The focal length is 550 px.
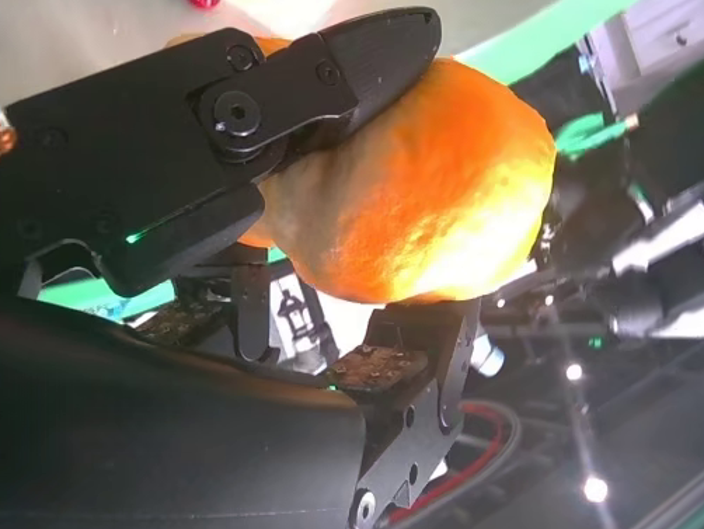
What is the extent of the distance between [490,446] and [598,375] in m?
1.25

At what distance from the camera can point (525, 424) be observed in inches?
194.61

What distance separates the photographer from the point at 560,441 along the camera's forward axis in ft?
14.80

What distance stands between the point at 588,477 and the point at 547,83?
3725 millimetres

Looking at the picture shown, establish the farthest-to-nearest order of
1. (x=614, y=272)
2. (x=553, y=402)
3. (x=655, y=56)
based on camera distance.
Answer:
(x=553, y=402) → (x=655, y=56) → (x=614, y=272)

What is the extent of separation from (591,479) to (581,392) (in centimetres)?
116.4

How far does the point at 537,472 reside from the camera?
4.29m

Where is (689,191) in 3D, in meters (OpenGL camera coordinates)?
(0.123, 0.027, -0.194)

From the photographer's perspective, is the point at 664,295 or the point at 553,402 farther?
the point at 553,402

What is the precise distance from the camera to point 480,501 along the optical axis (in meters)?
4.26

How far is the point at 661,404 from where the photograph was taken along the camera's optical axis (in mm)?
4327

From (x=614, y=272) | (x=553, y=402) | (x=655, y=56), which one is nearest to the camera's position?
(x=614, y=272)

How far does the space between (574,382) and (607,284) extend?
544.6 cm

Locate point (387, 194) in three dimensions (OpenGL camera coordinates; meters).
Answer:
(0.006, 0.012, -0.096)

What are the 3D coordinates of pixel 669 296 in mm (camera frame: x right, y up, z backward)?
(141, -14, -236)

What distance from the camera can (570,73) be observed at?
3.703 feet

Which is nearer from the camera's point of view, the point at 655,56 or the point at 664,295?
the point at 664,295

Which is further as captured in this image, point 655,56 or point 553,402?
point 553,402

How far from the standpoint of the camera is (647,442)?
4.02m

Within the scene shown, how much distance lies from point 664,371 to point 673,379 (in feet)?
0.54

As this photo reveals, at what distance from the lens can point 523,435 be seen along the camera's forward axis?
4807 millimetres

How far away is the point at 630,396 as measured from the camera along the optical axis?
4598 millimetres

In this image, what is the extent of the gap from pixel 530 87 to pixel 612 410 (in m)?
4.21
